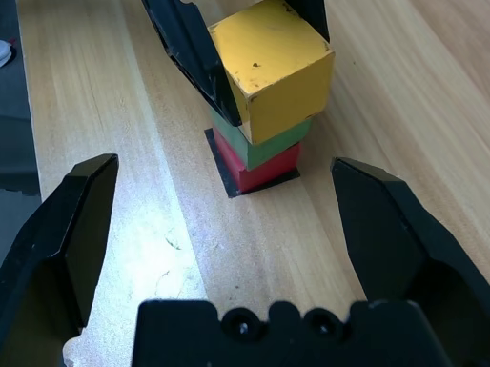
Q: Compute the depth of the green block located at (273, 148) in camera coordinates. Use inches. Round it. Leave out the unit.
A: 8
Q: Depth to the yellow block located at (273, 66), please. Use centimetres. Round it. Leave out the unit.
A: 15
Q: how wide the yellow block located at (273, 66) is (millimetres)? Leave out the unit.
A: 43
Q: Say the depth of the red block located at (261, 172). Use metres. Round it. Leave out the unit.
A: 0.23
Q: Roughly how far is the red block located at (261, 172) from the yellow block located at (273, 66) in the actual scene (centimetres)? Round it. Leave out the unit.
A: 9
